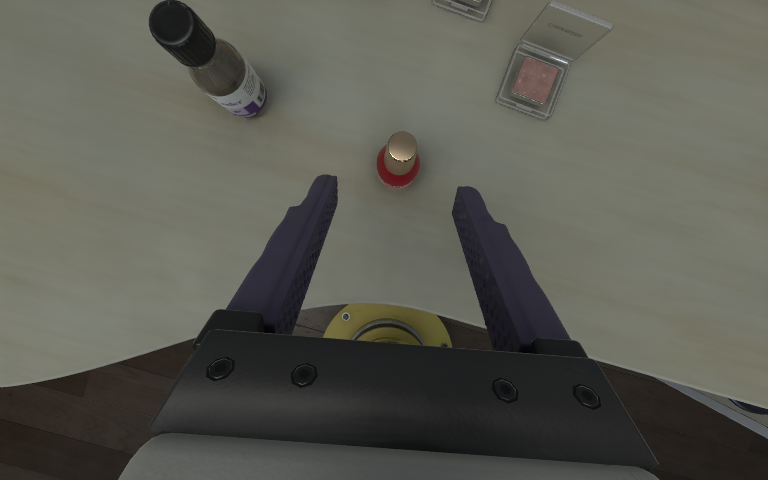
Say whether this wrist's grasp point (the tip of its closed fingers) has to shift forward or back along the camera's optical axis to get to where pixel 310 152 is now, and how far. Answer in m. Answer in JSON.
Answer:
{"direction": "forward", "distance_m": 0.063}

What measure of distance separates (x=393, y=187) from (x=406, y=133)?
0.197 ft

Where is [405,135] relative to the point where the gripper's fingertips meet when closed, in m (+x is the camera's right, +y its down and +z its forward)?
(0.005, -0.031, -0.003)

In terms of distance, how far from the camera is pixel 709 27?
0.23 meters

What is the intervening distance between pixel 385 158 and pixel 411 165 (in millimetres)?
16

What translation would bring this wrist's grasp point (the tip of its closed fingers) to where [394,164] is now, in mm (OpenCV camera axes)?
(-1, -18, 7)

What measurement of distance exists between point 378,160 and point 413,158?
1.61 inches

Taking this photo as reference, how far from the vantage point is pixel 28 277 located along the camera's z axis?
0.755ft

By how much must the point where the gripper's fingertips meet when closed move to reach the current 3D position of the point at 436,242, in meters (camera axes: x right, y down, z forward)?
(0.033, 0.026, 0.066)

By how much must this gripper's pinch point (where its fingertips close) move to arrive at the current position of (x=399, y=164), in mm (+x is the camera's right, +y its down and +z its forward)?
(2, -17, 4)

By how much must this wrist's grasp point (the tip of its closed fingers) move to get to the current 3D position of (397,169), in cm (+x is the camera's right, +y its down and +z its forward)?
(0.1, -1.7, 1.5)

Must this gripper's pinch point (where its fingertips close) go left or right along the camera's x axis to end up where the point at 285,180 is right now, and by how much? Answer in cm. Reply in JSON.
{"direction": "left", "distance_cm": 8.0}

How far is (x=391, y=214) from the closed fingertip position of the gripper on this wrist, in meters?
0.07

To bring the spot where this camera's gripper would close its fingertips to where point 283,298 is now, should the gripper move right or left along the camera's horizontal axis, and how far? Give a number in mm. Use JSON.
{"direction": "left", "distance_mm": 35}

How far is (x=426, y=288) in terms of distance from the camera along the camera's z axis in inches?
9.18

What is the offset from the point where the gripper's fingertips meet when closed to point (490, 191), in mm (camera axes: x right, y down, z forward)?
(73, -12, 65)

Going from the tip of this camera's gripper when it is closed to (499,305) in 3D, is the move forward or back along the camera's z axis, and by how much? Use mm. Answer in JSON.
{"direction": "back", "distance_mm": 73}

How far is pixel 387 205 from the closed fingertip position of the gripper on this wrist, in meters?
0.07

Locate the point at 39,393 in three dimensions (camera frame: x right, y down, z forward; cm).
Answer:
(-111.8, 49.8, 99.8)

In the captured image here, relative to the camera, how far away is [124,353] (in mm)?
233
